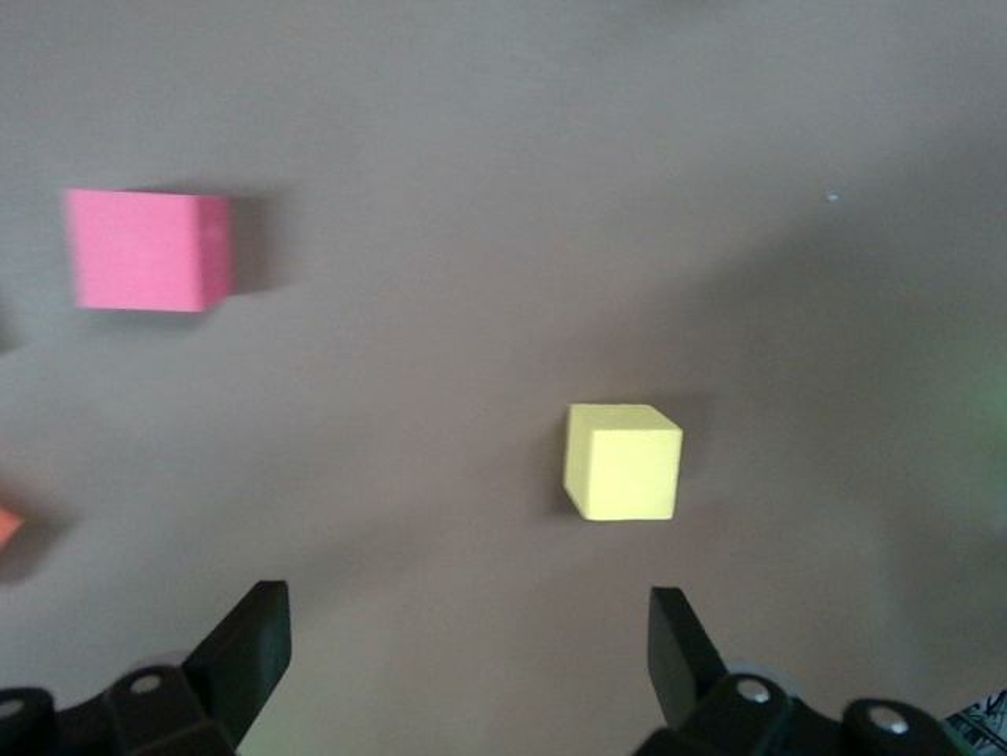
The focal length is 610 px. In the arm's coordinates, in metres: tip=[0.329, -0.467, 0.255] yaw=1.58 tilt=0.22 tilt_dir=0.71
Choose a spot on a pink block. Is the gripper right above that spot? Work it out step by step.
Pink block: at (145, 251)
Where the gripper would land: (438, 380)
Offset right in the image ≈ -0.150 m
Offset up in the image ≈ 0.092 m
Image right, in the arm's axes = (cos(yaw), sin(yaw)) = (cos(1.58), sin(1.58)) = (-0.009, 1.000)
Image up, in the arm's axes = (-sin(yaw), cos(yaw)) = (-1.000, -0.009)
Move = offset right × image right + offset up × image up = -0.150 × (-0.009, 1.000) + 0.092 × (-1.000, -0.009) = (-0.091, -0.151) m
Target = tip + move = (0.329, -0.467) + (-0.091, -0.151) = (0.238, -0.618) m
Distance to move = √((-0.091)² + (-0.151)²) = 0.176 m
Lined up (within 0.02 m)? 0.176 ≥ 0.02, so no
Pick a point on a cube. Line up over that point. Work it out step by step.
Cube: at (623, 448)
Where the gripper would land: (438, 380)
Offset right in the image ≈ 0.115 m
Offset up in the image ≈ -0.037 m
Image right, in the arm's axes = (cos(yaw), sin(yaw)) = (cos(1.58), sin(1.58)) = (-0.009, 1.000)
Image up, in the arm's axes = (-sin(yaw), cos(yaw)) = (-1.000, -0.009)
Move = offset right × image right + offset up × image up = 0.115 × (-0.009, 1.000) + (-0.037) × (-1.000, -0.009) = (0.036, 0.115) m
Target = tip + move = (0.329, -0.467) + (0.036, 0.115) = (0.365, -0.352) m
Distance to move = √(0.036² + 0.115²) = 0.121 m
Lined up already (within 0.02 m)? 0.121 ≥ 0.02, so no
